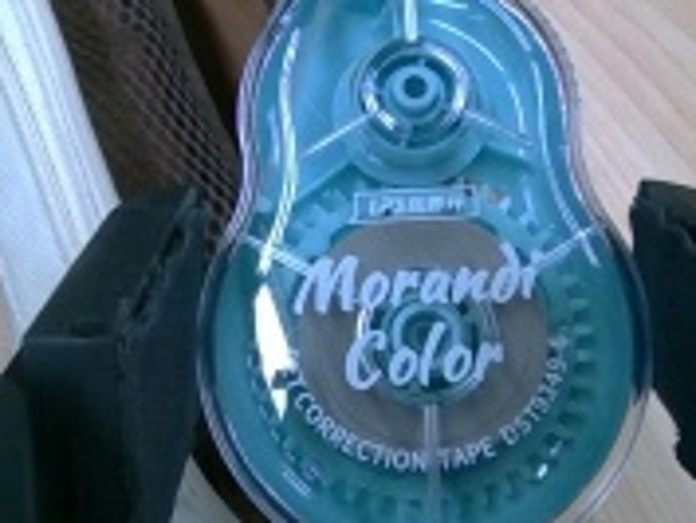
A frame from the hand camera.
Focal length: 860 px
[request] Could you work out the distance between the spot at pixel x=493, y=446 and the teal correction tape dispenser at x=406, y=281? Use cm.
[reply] 2 cm.
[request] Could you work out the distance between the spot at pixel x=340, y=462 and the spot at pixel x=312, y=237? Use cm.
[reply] 2 cm.
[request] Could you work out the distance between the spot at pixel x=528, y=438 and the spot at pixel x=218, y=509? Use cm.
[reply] 6 cm.
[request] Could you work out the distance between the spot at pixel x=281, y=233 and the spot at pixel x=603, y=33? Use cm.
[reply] 22 cm.
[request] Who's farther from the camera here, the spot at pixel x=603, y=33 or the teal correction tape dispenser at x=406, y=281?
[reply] The spot at pixel x=603, y=33.
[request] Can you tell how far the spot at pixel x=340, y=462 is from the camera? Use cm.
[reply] 9 cm.
